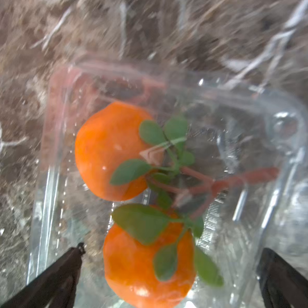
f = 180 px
Operator: Can you tell me the distance from the gripper's fingers to the container @ (232,147)? In centimetres, please. Answer in JSON.
Robot: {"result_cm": 8.8}
